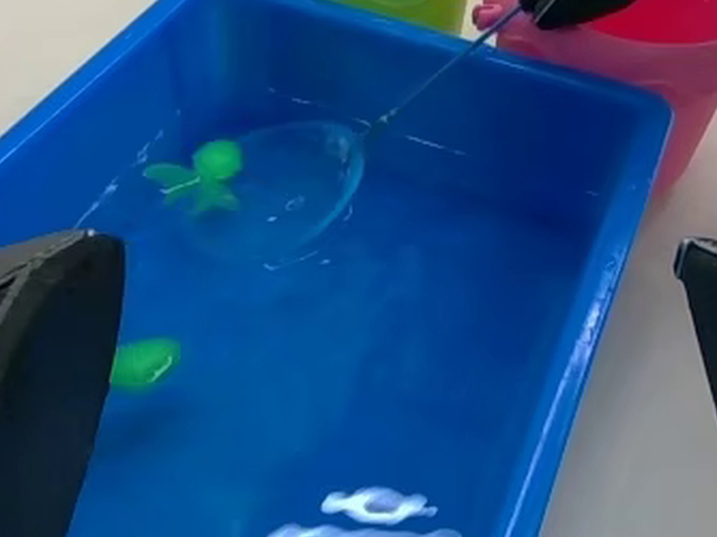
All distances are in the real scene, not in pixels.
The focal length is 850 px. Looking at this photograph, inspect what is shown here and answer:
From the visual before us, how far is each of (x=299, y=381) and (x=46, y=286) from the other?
0.209 m

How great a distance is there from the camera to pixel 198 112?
346 millimetres

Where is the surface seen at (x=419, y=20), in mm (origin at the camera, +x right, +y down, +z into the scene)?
(25, -102, 342)

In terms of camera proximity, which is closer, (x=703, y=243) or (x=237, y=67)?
(x=703, y=243)

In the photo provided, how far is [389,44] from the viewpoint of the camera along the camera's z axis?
315 mm

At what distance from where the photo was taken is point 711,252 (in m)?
0.091

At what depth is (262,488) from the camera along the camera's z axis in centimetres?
25.6

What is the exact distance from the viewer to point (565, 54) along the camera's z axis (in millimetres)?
290

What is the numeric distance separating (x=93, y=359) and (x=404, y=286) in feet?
0.733

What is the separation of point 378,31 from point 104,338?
24.5 centimetres

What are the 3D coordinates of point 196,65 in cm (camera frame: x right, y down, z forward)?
(-6.6, -8.2, 33.6)

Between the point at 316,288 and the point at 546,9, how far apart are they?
125 mm

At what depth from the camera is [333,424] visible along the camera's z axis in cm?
27.1

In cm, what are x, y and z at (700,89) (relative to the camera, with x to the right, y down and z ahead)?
(12.5, -6.5, 30.0)

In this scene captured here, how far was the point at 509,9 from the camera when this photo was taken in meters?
0.296

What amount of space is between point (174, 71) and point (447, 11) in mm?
115

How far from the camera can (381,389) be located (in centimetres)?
28.0

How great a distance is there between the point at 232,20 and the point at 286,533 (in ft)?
0.652

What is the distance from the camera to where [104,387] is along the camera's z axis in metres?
0.093
